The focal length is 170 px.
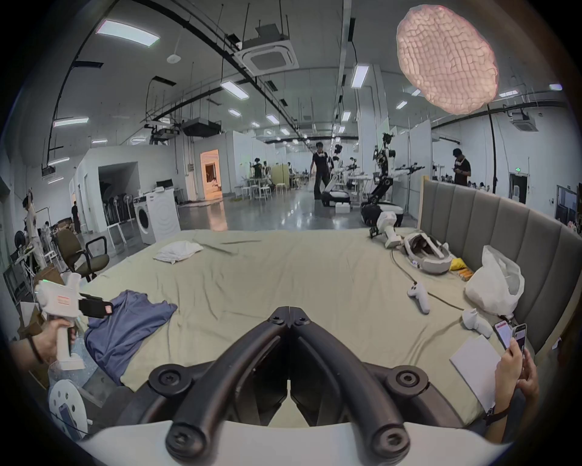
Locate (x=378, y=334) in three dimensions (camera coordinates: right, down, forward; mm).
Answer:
(226, 263, 361)

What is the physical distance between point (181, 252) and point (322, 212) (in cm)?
321.1

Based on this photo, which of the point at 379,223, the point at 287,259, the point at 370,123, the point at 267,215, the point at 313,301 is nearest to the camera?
the point at 313,301

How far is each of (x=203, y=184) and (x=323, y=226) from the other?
6864mm

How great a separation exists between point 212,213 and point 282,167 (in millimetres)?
3959

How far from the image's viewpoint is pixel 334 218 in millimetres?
3225

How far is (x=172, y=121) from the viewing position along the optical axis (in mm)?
5707

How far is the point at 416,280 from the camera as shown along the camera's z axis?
21.23 inches

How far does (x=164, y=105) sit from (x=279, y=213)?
7.68 m

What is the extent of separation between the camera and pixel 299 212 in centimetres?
386.4

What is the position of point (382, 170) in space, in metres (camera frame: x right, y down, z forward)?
(1.485, -1.023, 2.443)

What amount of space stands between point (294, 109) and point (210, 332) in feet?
31.13

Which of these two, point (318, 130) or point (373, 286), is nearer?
point (373, 286)

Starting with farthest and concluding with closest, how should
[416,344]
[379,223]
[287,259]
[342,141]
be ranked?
[342,141] → [379,223] → [287,259] → [416,344]

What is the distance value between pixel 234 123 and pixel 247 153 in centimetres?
181.3

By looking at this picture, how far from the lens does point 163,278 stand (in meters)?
0.64

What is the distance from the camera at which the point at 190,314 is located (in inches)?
17.72

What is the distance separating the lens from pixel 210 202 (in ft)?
21.02

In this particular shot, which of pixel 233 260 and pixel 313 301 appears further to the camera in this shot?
pixel 233 260

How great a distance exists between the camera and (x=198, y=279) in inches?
25.14

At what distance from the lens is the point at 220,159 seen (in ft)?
22.83

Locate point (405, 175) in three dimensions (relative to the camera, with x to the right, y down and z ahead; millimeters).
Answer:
(2465, -1237, 3042)

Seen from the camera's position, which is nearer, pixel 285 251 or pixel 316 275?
pixel 316 275
